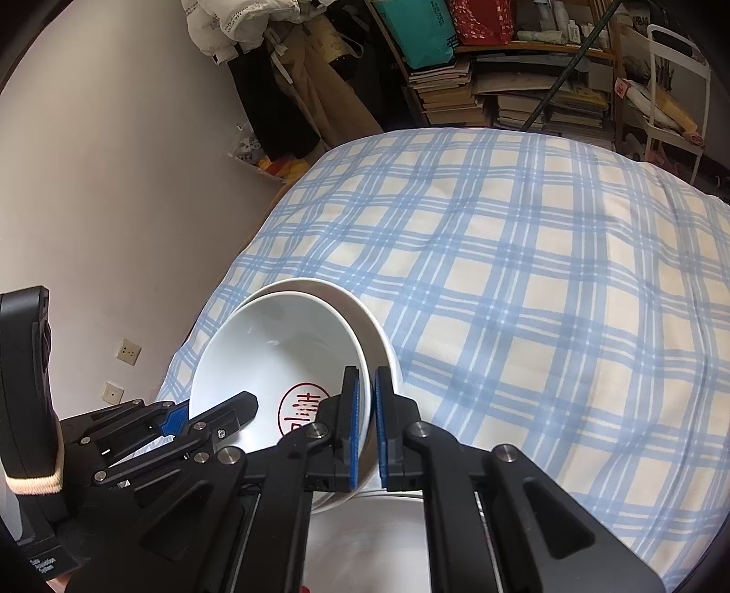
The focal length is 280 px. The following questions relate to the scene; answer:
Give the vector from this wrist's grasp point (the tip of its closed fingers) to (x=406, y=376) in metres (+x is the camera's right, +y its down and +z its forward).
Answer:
(0.026, 0.011, 0.047)

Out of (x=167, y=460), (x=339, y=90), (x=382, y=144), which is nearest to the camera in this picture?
(x=167, y=460)

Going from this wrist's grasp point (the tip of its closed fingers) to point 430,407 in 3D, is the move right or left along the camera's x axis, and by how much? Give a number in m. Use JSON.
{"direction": "right", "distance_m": 0.039}

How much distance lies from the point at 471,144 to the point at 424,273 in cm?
18.4

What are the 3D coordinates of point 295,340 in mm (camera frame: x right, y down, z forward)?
(-40, 22, 159)

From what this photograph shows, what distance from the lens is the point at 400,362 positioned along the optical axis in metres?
0.181

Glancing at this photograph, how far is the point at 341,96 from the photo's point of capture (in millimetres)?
729

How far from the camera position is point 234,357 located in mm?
157

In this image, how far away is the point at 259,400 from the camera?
0.525 feet

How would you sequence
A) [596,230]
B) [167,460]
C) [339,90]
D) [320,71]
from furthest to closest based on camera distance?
[339,90] > [320,71] > [596,230] > [167,460]

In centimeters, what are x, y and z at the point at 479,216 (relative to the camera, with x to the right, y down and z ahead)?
(9.6, -7.2, 21.4)

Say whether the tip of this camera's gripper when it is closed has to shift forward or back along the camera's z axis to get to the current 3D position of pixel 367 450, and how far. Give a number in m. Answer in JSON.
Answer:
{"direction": "back", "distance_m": 0.022}

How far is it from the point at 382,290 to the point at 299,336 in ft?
0.264

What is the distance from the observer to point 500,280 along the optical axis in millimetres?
177

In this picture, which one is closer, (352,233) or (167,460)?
(167,460)

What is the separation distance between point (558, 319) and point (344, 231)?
20.8 cm

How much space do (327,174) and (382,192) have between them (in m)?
0.141

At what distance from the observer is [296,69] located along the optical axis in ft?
2.032

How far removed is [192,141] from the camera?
756 millimetres

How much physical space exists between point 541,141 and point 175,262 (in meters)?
1.114

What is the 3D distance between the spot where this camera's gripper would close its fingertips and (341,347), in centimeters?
2.2

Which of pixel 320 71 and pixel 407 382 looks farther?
pixel 320 71

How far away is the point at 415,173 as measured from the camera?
0.283 metres

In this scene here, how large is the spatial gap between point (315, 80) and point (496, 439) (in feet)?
3.217

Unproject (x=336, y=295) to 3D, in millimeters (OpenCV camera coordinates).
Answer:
(-13, -3, 138)

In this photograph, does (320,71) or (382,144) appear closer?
(382,144)

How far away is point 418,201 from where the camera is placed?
0.257 m
